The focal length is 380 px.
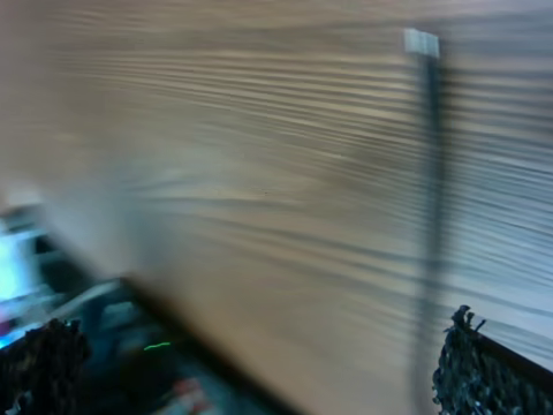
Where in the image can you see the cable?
(431, 197)

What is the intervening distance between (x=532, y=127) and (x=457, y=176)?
27mm

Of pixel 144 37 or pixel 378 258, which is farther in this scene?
pixel 144 37

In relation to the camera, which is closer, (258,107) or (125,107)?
(258,107)

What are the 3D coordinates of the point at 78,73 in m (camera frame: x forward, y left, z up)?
(0.276, 0.150, 0.102)

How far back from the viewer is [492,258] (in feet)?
0.45

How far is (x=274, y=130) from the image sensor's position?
17.7cm

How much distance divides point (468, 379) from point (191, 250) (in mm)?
224

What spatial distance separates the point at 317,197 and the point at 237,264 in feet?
0.30

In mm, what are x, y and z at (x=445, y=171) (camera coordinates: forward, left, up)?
(135, -60, 13)

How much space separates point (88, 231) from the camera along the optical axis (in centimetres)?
42.2

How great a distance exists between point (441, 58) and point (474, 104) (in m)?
0.02

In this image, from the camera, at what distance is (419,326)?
0.566ft

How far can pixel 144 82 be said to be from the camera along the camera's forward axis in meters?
0.23

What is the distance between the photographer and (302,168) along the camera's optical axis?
0.580 feet

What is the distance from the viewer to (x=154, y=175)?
10.58 inches

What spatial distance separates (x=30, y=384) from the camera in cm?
7.3

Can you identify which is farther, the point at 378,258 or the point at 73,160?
the point at 73,160
